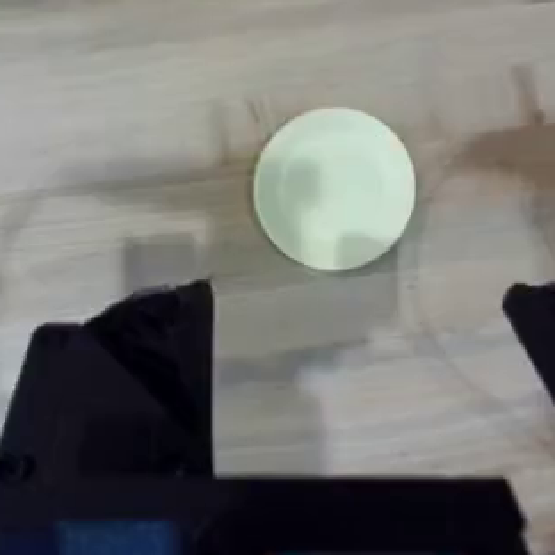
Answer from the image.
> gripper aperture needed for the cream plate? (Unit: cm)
11.6 cm
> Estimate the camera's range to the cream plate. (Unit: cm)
46.3 cm
